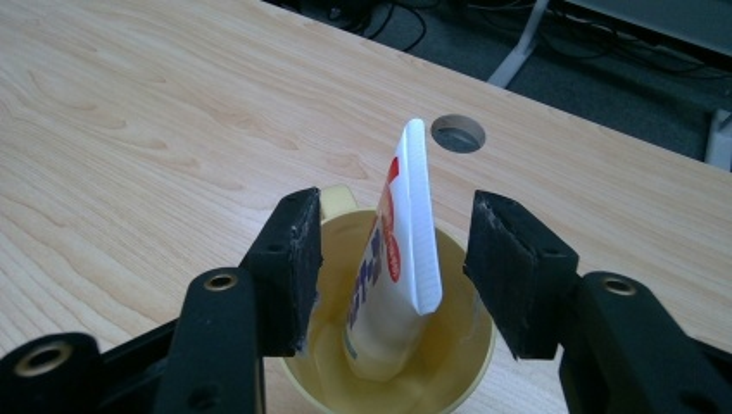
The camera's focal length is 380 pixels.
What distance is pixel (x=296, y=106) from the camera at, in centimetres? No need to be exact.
About 35 cm.
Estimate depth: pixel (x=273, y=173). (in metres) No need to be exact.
0.30 m, roughly.
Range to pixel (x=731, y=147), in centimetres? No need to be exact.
124 cm from the camera.
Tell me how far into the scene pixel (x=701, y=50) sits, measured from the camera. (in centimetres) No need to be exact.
That's 148 cm.
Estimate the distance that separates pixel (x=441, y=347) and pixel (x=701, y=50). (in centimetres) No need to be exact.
About 196 cm, straight-line.
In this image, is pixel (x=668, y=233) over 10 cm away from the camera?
Yes
